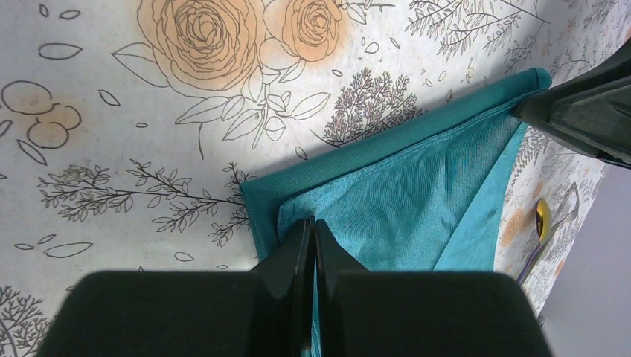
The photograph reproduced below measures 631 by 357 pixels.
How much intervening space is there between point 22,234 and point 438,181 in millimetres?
204

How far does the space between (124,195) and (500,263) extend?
0.391 metres

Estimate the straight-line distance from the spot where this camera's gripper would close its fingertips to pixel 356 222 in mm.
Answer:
38

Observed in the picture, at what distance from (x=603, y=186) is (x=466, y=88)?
0.616 metres

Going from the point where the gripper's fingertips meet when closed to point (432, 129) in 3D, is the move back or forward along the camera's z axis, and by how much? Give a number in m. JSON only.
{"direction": "forward", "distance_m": 0.032}

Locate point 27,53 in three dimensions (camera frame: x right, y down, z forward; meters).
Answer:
(-0.071, -0.031, 0.077)

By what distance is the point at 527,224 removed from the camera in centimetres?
38.1

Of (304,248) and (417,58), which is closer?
(304,248)

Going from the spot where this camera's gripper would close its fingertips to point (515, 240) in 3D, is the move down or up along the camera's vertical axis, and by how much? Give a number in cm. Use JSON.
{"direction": "down", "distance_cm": 5.0}

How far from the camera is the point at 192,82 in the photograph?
0.336 feet

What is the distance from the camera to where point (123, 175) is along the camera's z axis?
0.099 metres

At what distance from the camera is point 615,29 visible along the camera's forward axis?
330 mm

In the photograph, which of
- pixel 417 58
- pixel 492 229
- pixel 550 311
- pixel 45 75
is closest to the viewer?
pixel 45 75

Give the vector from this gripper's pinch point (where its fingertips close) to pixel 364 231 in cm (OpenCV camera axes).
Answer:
(3.0, 1.0, 3.6)

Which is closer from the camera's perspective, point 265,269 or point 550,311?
point 265,269

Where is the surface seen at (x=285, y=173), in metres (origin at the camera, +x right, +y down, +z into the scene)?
(-0.013, -0.003, 0.133)

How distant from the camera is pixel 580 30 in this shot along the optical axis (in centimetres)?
27.9

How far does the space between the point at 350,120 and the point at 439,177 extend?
0.092 meters

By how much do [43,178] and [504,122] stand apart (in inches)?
10.13

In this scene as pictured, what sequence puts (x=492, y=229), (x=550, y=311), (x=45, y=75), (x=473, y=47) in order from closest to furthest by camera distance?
(x=45, y=75) → (x=473, y=47) → (x=492, y=229) → (x=550, y=311)

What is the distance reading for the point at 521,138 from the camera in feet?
0.863

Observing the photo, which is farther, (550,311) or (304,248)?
(550,311)

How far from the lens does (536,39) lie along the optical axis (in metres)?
0.234

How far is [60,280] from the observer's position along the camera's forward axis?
0.099 m

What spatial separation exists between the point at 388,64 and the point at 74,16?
12.0 cm

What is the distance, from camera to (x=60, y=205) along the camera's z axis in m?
0.092

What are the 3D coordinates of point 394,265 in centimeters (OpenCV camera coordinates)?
(5.3, 5.7, 21.7)
